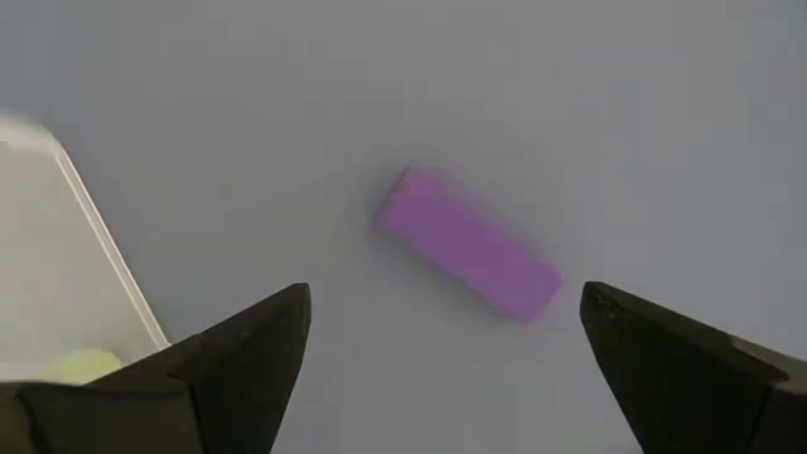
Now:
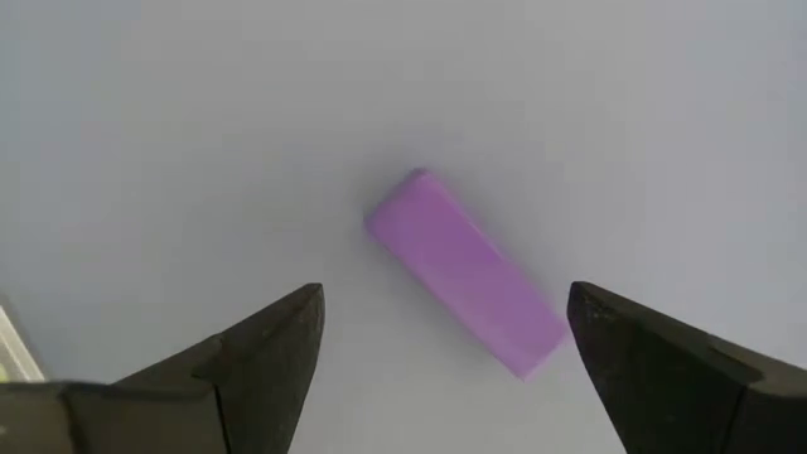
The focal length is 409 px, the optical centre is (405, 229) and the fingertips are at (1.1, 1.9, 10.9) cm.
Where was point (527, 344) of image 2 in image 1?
[529, 296]
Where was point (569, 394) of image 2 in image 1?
[573, 337]
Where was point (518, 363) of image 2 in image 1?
[521, 312]
